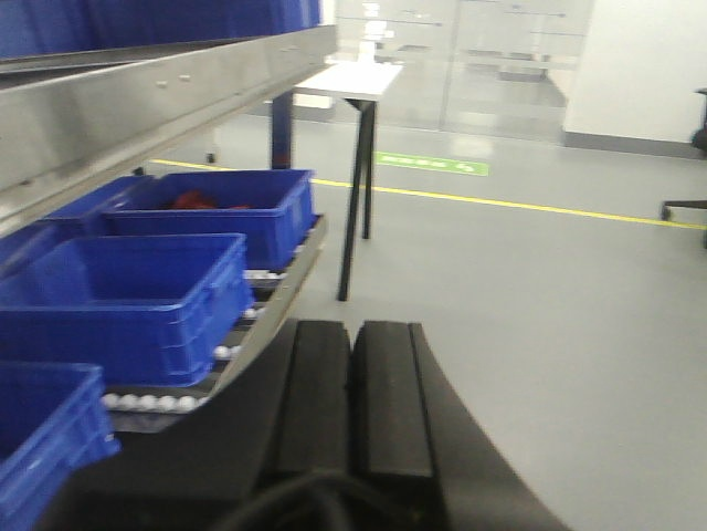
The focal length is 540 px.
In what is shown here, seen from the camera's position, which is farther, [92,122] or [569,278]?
[569,278]

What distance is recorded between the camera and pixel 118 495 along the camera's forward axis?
6.0 cm

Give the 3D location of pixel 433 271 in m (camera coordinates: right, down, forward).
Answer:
(0.365, 0.119, 2.209)

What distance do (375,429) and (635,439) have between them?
5.201 feet

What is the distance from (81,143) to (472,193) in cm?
282.5

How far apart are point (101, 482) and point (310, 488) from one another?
0.03 metres

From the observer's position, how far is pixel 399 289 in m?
2.06

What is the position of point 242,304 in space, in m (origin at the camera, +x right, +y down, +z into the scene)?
(-0.215, 0.132, 1.149)

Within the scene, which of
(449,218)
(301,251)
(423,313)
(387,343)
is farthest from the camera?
(449,218)

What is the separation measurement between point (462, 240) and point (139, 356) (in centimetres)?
183.5

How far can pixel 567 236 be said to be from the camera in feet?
8.54

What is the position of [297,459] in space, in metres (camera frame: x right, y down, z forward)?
(-0.007, 0.031, 0.078)

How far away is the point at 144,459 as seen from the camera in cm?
6.8

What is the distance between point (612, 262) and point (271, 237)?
1668 mm

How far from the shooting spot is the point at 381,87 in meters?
1.80

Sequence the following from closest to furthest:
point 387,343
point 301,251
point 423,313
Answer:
point 387,343, point 301,251, point 423,313

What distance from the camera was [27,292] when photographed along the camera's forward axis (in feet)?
3.55

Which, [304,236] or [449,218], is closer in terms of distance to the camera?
[304,236]

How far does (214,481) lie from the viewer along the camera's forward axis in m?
0.07

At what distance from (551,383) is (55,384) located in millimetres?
1318

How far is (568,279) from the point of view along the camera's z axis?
7.227ft

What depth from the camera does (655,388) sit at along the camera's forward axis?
159.4 cm

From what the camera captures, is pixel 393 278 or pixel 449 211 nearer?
pixel 393 278
